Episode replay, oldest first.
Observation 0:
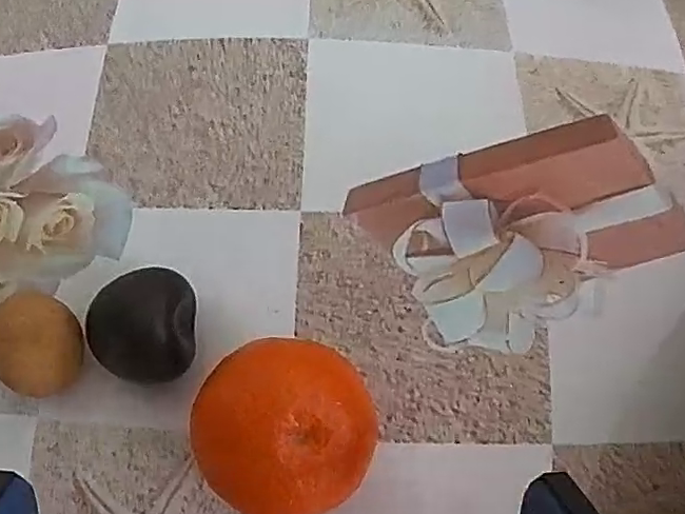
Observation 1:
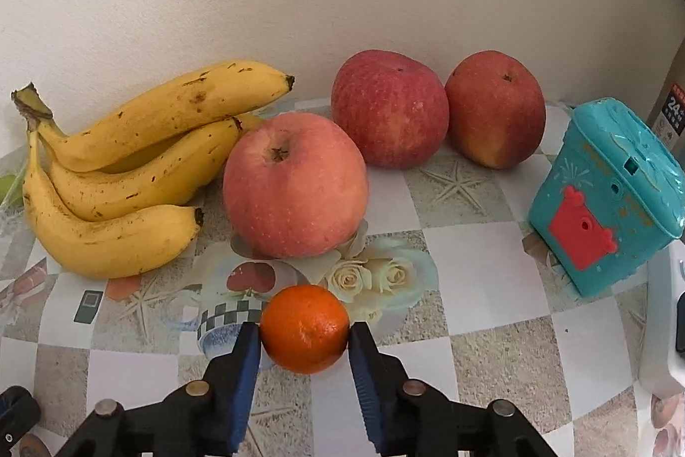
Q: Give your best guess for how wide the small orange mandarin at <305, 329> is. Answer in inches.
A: 1.4
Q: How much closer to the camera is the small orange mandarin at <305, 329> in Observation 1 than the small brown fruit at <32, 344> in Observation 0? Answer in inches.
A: 1.4
